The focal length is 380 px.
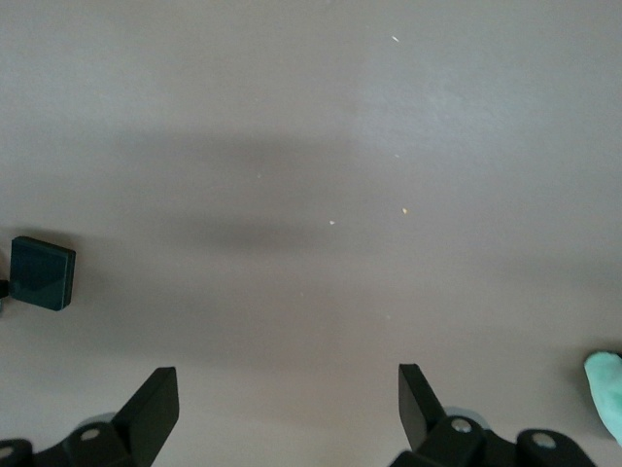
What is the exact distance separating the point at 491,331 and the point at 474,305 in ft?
0.131

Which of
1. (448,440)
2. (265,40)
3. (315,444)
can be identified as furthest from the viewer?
(315,444)

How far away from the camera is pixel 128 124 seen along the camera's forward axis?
1.391 feet

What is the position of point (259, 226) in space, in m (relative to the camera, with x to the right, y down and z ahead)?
(-0.063, -0.010, 0.443)

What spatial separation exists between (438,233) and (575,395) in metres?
0.278

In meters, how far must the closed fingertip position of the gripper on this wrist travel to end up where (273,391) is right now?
0.374

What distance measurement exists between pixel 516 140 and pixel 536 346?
25.0cm

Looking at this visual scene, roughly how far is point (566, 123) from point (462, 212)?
0.445ft

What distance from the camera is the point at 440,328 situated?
18.05 inches

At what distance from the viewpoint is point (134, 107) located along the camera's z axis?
16.47 inches

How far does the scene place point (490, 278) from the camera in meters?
0.437

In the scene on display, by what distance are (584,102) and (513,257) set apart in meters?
0.174

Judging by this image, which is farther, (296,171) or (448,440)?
(296,171)

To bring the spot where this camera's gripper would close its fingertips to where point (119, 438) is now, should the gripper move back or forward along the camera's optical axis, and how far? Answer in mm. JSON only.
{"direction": "back", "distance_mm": 58}

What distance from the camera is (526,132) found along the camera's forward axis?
39.1 cm

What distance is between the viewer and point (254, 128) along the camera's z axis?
1.356ft

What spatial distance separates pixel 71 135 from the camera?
43.3 cm

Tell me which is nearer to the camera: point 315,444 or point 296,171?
point 296,171

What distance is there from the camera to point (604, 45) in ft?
1.193

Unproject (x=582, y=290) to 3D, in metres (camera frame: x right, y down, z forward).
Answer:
(0.311, 0.064, 0.431)

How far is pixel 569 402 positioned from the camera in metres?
0.470

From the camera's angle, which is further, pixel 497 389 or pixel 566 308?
pixel 497 389

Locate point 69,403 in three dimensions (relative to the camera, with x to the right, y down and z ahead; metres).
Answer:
(-0.353, 0.243, 0.539)

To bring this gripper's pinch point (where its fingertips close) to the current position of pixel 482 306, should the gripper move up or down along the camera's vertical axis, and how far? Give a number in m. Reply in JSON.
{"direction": "down", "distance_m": 0.026}

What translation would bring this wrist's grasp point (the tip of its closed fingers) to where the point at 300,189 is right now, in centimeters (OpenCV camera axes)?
(-0.4, -11.2, 26.4)

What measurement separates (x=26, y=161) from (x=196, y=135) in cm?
21.6

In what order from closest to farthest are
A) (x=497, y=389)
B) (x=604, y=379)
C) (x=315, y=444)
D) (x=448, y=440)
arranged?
1. (x=448, y=440)
2. (x=604, y=379)
3. (x=497, y=389)
4. (x=315, y=444)
